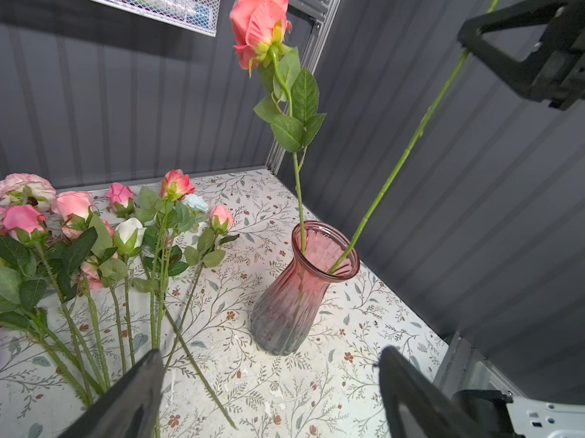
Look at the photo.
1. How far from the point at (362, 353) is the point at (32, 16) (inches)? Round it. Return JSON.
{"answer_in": 30}
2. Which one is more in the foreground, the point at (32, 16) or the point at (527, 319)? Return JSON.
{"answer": "point at (32, 16)"}
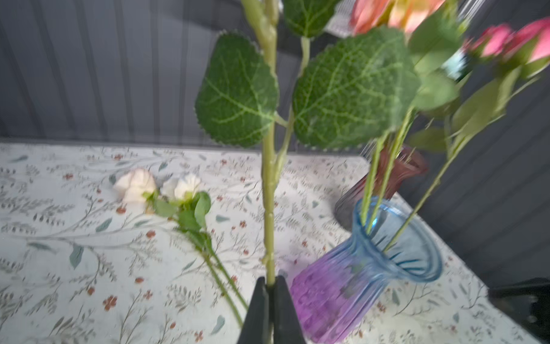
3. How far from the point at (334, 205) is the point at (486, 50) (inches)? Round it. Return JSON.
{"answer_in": 17}
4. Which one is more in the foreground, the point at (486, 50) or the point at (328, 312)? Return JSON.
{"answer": "point at (328, 312)"}
